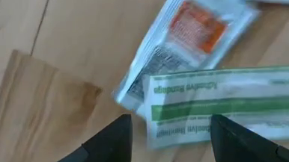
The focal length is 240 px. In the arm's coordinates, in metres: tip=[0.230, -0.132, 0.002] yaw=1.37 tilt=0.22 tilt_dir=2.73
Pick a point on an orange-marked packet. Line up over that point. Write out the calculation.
Orange-marked packet: at (183, 34)
Spot straight below the gripper: (170, 121)
Gap right in the picture ≈ 0.006 m
Gap up in the picture ≈ 0.042 m
Picture right, in the arm's axes = (cos(yaw), sin(yaw)) = (cos(1.37), sin(1.37)) = (0.199, 0.980)
Picture up, in the arm's axes = (-sin(yaw), cos(yaw)) = (-0.980, 0.199)
Move = gap right · picture right + gap up · picture up = 0.006 · (0.199, 0.980) + 0.042 · (-0.980, 0.199) = (-0.040, 0.014) m
Goal = tip + move = (0.230, -0.132) + (-0.040, 0.014) = (0.190, -0.118) m
Length of the move = √((-0.040)² + 0.014²) = 0.042 m
Already lined up (within 0.02 m)? 0.042 ≥ 0.02, so no
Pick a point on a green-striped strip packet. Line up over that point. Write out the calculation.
Green-striped strip packet: at (248, 105)
Spot straight below the gripper: (170, 121)
Gap right in the picture ≈ 0.038 m
Gap up in the picture ≈ 0.009 m
Picture right, in the arm's axes = (cos(yaw), sin(yaw)) = (cos(1.37), sin(1.37)) = (0.199, 0.980)
Picture up, in the arm's axes = (-sin(yaw), cos(yaw)) = (-0.980, 0.199)
Move = gap right · picture right + gap up · picture up = 0.038 · (0.199, 0.980) + 0.009 · (-0.980, 0.199) = (-0.001, 0.039) m
Goal = tip + move = (0.230, -0.132) + (-0.001, 0.039) = (0.229, -0.093) m
Length of the move = √((-0.001)² + 0.039²) = 0.039 m
Already lined up (within 0.02 m)? 0.039 ≥ 0.02, so no
